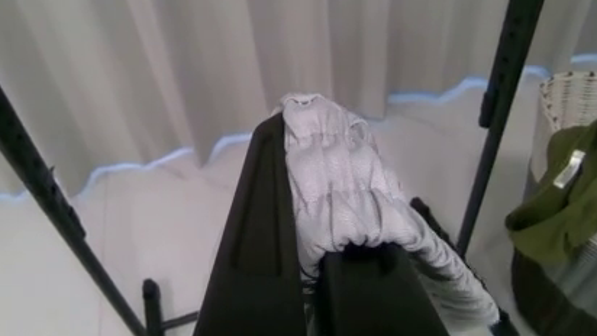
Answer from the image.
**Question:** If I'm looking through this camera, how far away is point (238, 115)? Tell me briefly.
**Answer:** 1.44m from the camera.

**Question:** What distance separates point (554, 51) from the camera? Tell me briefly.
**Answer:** I'd say 1.57m.

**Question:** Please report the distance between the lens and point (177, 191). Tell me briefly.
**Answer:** Approximately 1.38m.

